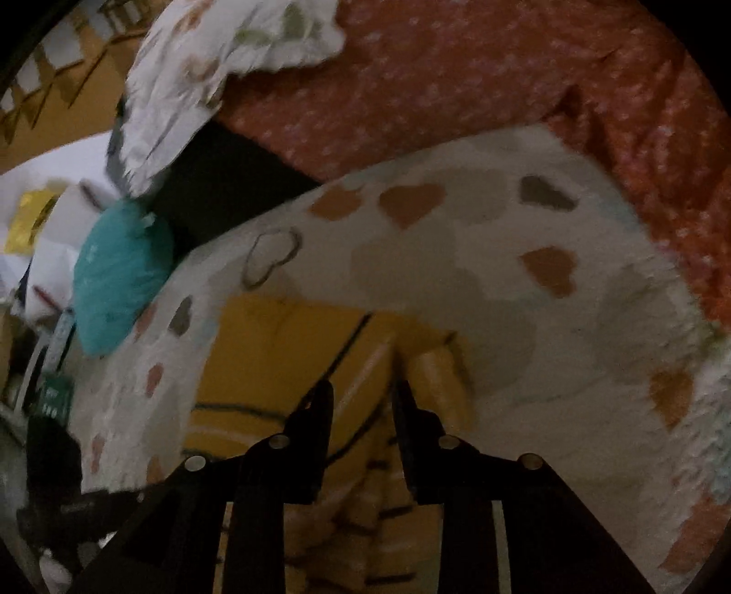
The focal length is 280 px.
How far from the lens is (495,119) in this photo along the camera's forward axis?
1.101ft

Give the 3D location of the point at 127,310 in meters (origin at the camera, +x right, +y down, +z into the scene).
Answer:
(-0.492, -0.006, 0.440)

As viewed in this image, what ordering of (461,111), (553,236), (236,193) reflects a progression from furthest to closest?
(236,193) > (461,111) > (553,236)

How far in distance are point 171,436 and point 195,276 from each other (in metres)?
0.297

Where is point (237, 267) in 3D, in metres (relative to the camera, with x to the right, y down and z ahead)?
(-0.193, -0.071, 0.405)

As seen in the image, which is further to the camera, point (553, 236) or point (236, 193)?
point (236, 193)

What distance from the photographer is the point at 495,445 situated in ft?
0.548

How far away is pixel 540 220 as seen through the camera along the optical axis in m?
0.246

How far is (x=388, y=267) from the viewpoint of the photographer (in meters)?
0.286

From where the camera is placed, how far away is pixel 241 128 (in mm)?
360

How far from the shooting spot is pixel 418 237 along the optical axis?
11.50 inches

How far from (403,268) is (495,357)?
5.00 inches

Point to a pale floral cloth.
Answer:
(219, 60)

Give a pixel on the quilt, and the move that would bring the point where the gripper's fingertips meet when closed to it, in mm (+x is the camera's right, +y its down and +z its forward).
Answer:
[525, 320], offset (136, -31, 78)

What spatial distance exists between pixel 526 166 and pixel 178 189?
2.004 ft

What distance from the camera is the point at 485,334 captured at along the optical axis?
0.215 meters

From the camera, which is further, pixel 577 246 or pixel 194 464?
pixel 577 246

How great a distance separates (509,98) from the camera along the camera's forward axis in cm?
29.6

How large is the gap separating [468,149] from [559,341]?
31.1 centimetres
